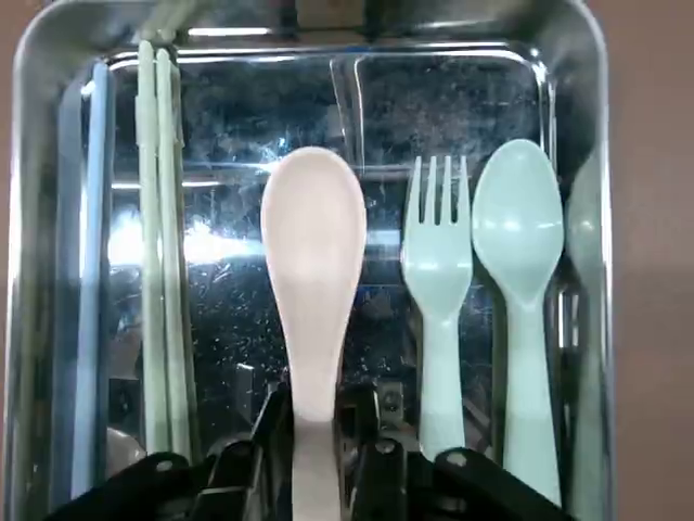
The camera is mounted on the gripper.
[request] On the wrist camera, does the arm need to shift up or down to be pointed dead at the pale green spoon at x=518, y=228? Return JSON.
[reply] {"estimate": "up"}
[request] How much space is there between your fingertips and the chopsticks at x=157, y=271 in mm? Return JSON.
[reply] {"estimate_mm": 83}
[request] Follow the gripper's pointing line: does it get within 30 mm of the fork at x=437, y=261? Return JSON.
[reply] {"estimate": false}
[request] how far do my fingers have to go to hit the cutlery box at x=33, y=217, each way
I need it in mm. Return JSON. Positive means left and down and forward.
[reply] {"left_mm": 108, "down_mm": -71, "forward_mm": 6}
[request] Am I to the right of the pale green spoon at x=518, y=228, meaning I should slide left? Return JSON.
[reply] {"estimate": false}
